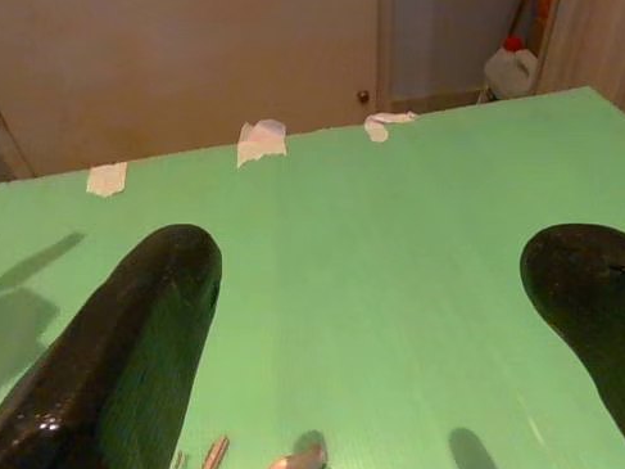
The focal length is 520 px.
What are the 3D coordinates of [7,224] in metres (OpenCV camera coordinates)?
(-0.243, -0.009, 0.428)

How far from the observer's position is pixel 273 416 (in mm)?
287

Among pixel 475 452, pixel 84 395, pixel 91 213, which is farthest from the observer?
pixel 91 213

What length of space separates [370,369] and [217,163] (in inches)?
9.44

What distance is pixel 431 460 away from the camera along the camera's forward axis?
26.4 cm

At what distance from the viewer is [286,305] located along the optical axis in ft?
1.118

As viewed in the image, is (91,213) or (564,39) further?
(564,39)

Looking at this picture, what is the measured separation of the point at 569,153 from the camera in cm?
42.7

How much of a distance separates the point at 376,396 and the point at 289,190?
191mm

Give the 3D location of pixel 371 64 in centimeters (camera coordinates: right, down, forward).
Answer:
(12.9, -36.8, 111.3)

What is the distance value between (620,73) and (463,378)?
0.618 metres

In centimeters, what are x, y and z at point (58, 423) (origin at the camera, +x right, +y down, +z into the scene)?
(-2.7, 2.0, 5.8)

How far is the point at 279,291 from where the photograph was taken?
34.9 centimetres

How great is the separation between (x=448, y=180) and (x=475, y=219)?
4.8cm

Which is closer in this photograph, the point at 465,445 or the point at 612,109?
the point at 465,445

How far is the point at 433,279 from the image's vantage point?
0.345 meters

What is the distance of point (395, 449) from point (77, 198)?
32.6 centimetres

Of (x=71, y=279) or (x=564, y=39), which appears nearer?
(x=71, y=279)

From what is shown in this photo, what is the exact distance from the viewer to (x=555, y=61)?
84.2cm

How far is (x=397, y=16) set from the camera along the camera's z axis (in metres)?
1.055

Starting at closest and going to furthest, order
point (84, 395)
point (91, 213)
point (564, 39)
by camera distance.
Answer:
1. point (84, 395)
2. point (91, 213)
3. point (564, 39)

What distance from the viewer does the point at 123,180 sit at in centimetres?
45.4

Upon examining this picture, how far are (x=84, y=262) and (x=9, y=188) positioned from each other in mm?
140
